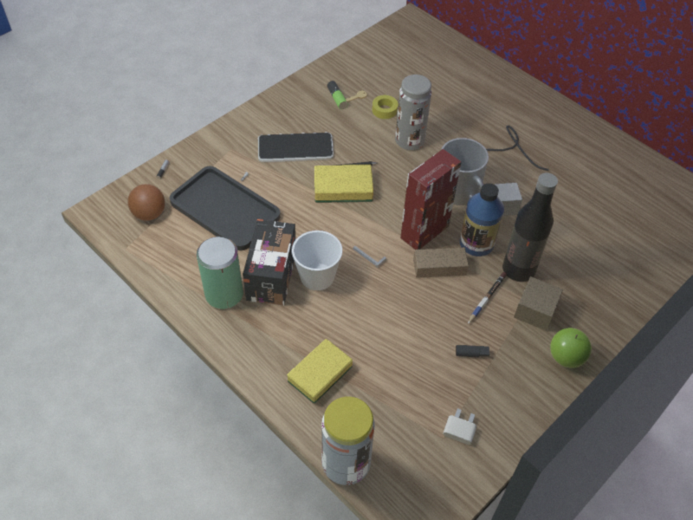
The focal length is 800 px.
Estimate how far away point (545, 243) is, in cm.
133.2
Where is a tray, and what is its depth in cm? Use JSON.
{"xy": [223, 205], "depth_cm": 149.3}
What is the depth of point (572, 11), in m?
1.569
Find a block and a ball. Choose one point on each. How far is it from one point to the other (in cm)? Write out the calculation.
Block: at (509, 198), depth ≈ 146.8 cm
Ball: at (145, 202), depth ≈ 142.1 cm
Difference across the image ≈ 65.9 cm
Depth difference = 146.8 - 142.1 = 4.7 cm
Total distance = √(difference across the image² + depth difference²) = √(65.9² + 4.7²) = 66.1 cm
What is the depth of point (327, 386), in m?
1.255
